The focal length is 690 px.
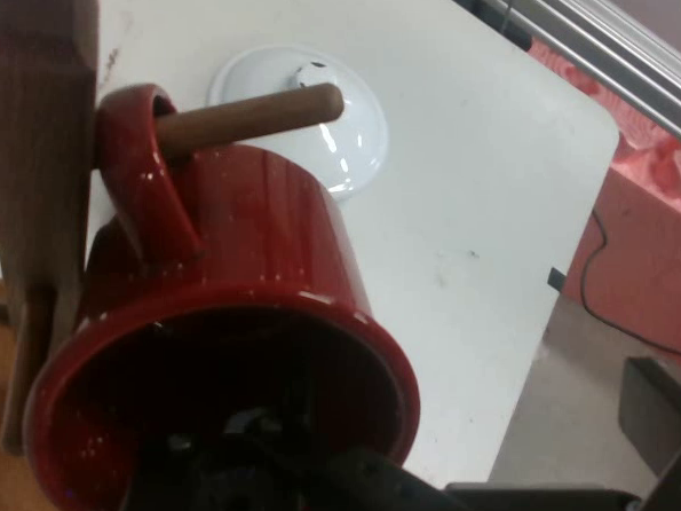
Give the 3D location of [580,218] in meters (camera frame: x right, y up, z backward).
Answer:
(0.213, 0.033, -0.615)

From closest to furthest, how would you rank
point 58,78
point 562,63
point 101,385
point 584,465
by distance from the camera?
point 58,78, point 101,385, point 562,63, point 584,465

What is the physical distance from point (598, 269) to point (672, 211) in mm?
198

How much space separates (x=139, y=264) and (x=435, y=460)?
1.128 feet

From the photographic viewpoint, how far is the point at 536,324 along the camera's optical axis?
547mm

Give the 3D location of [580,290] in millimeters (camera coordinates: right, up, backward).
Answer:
(447, -65, -1289)

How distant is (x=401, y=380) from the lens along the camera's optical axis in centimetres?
18.2

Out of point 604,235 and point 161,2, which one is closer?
point 161,2

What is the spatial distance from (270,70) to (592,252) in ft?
3.105

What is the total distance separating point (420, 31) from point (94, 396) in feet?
1.728

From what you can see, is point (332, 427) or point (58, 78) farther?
point (332, 427)

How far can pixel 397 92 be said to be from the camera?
23.92 inches

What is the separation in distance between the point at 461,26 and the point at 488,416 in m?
0.380

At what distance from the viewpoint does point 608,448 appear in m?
1.210

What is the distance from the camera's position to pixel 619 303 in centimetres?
128.5

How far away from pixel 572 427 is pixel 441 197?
0.786 metres

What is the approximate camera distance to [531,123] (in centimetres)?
64.7

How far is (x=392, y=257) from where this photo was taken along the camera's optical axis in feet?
1.736

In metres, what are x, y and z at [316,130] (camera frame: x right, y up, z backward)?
(-0.014, 0.072, -0.396)

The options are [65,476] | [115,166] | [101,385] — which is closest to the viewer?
[115,166]

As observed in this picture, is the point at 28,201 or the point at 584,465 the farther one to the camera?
the point at 584,465

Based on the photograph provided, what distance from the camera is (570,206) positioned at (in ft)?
2.025

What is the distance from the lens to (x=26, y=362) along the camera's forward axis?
0.703 ft
